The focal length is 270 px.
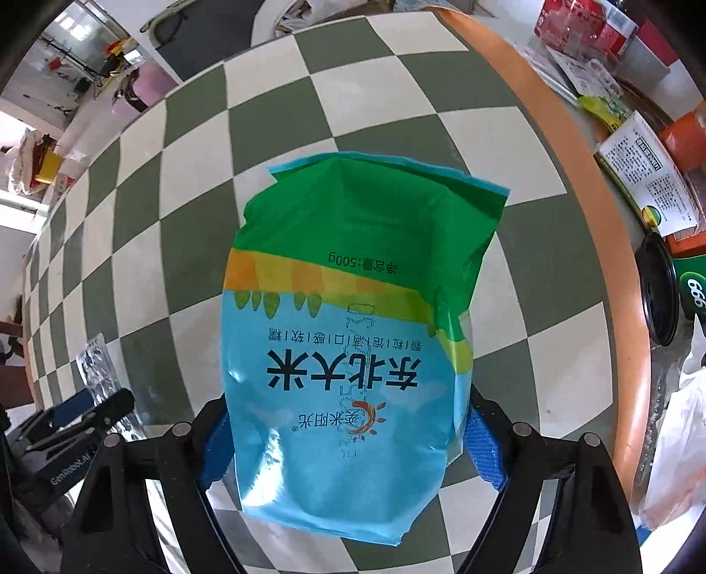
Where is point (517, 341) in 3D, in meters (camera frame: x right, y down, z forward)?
(0.092, 0.023, 0.132)

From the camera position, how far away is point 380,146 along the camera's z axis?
148 mm

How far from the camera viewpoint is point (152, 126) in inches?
7.06

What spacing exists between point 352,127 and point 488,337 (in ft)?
0.497

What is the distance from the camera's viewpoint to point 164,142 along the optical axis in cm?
17.3

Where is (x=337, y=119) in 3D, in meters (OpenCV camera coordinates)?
(-0.010, -0.119, 0.151)

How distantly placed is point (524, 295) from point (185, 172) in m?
0.251

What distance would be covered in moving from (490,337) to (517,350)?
0.063 feet

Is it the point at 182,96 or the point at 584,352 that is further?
the point at 182,96

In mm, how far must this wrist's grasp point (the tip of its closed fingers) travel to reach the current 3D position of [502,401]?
87

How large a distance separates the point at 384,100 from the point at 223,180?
0.124 metres

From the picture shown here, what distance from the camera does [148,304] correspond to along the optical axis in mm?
166

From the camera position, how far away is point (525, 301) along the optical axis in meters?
0.132

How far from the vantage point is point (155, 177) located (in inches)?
6.75

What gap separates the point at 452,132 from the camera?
14.3 centimetres

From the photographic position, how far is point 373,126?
0.488 ft

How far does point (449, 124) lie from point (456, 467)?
216 millimetres

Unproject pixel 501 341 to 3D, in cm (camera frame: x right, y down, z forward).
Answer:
(8.2, 2.3, 13.3)

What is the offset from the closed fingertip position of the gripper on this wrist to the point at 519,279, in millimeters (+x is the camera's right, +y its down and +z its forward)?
(93, -48, 4)

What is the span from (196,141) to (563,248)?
27.9 cm

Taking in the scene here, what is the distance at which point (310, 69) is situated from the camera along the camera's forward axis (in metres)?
0.155

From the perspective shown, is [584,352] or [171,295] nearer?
[584,352]

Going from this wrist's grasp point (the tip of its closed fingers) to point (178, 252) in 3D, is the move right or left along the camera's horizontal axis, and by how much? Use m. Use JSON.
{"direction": "left", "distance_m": 0.126}

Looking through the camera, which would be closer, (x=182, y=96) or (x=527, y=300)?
(x=527, y=300)
